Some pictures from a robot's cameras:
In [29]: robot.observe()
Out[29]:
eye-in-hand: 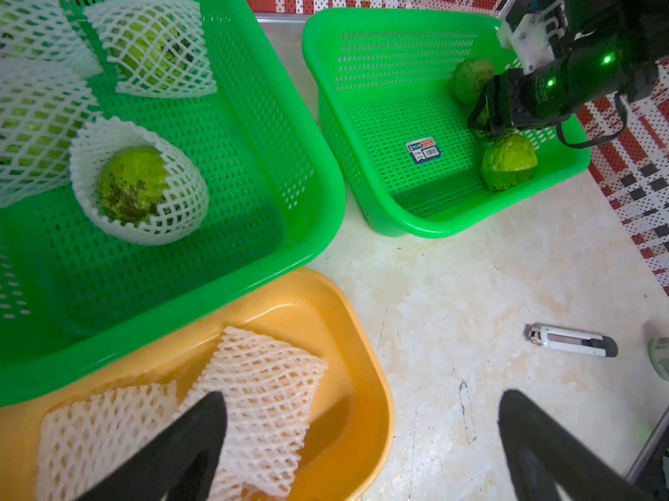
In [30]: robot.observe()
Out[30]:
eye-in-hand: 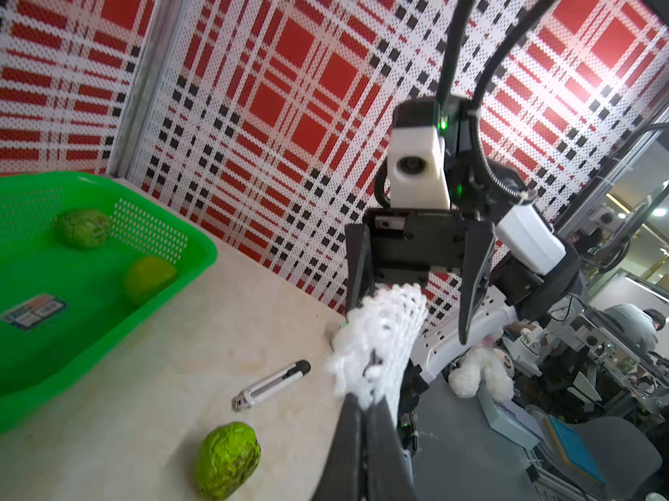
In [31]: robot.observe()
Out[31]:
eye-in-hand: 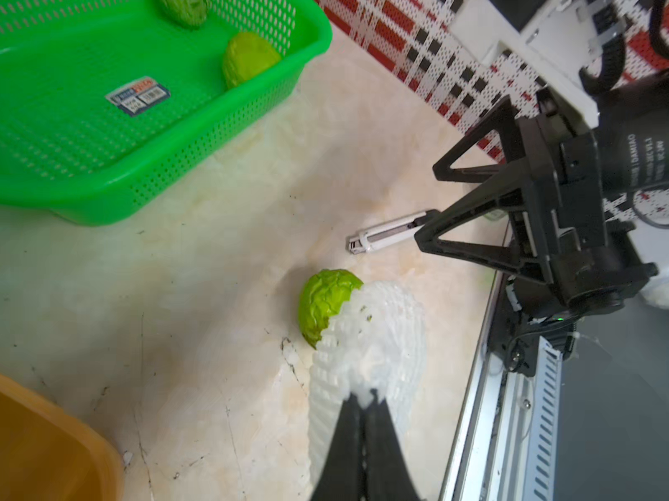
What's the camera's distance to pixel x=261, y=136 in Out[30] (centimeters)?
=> The distance between the lens and pixel x=261, y=136 in Out[30] is 71.6 cm.
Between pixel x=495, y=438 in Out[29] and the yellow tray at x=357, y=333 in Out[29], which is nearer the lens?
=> Comparing how far the yellow tray at x=357, y=333 in Out[29] and pixel x=495, y=438 in Out[29] are from the camera, the nearer is the yellow tray at x=357, y=333 in Out[29].
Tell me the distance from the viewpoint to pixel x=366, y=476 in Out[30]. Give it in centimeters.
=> From the lens, pixel x=366, y=476 in Out[30] is about 6.8 cm away.
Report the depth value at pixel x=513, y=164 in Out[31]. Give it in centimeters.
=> The depth of pixel x=513, y=164 in Out[31] is 13.6 cm.
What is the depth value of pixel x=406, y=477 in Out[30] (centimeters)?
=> Pixel x=406, y=477 in Out[30] appears at a camera distance of 6.0 cm.
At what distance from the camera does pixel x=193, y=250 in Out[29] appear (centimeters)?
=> The scene depth at pixel x=193, y=250 in Out[29] is 28.2 cm.
